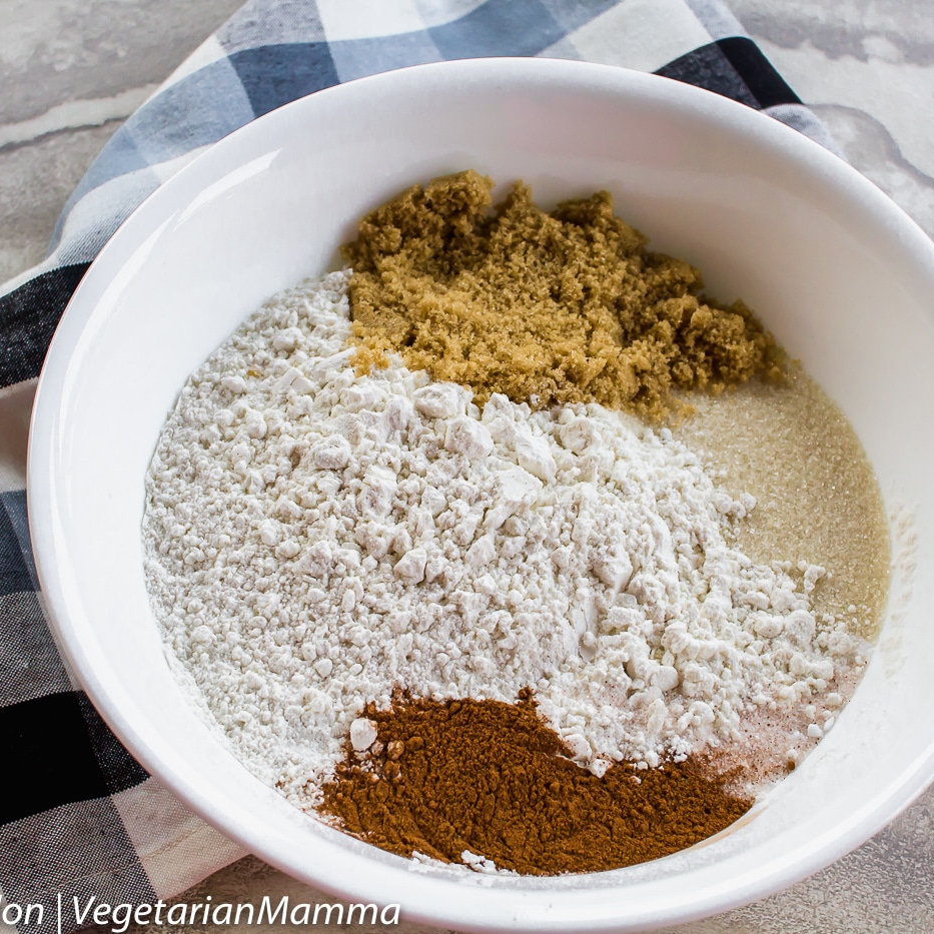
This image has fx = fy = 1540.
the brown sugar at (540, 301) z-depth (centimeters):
41.5
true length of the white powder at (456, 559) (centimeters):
17.8
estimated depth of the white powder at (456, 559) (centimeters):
36.9
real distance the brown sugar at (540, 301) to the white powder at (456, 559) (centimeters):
8.4
